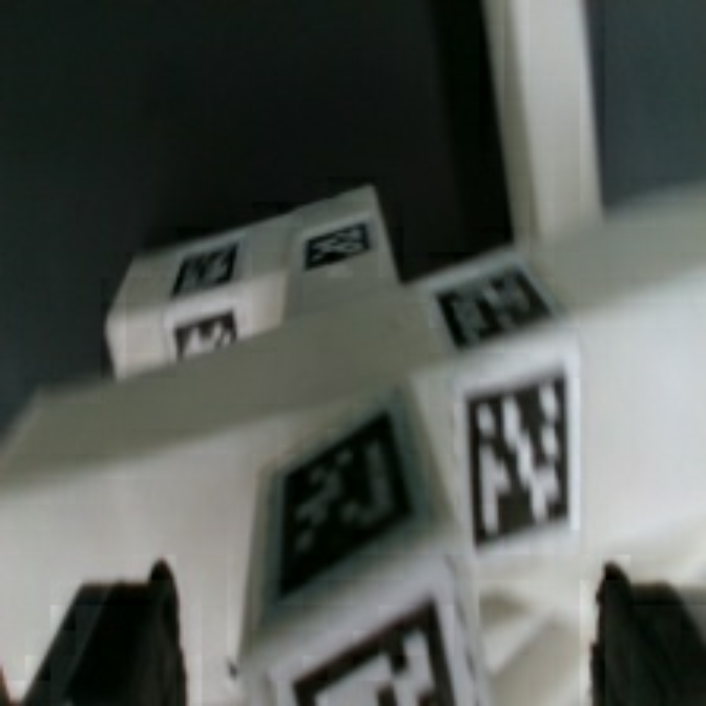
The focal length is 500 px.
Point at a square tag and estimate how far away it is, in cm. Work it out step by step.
Position in the image: (474, 313)
Endpoints: (445, 324), (538, 287)
Apparent size = √((538 - 445)² + (324 - 287)²) = 100 px
True size ≈ 2.1 cm
Distance = focal length · true size / apparent size = 500 · 2.1 / 100 = 10.5 cm
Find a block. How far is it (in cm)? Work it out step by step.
Position in the image: (341, 253)
Endpoints: (292, 263), (386, 237)
Apparent size = √((386 - 292)² + (263 - 237)²) = 98 px
True size ≈ 3.0 cm
Distance = focal length · true size / apparent size = 500 · 3.0 / 98 = 15.3 cm
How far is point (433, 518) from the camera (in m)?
0.07
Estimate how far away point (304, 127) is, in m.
0.18
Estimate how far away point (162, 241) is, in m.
0.19
